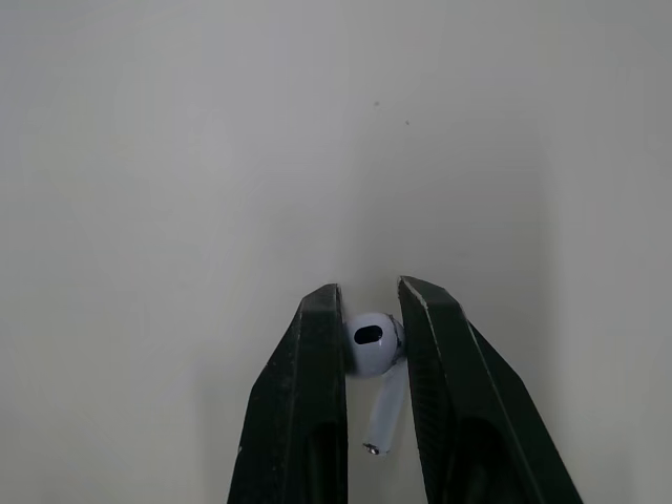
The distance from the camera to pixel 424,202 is 109 mm.
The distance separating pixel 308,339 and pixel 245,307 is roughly 41 mm.
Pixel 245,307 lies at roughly 109 mm from the camera.
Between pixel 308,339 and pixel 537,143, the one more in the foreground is pixel 308,339.
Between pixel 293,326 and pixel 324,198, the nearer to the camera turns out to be pixel 293,326.
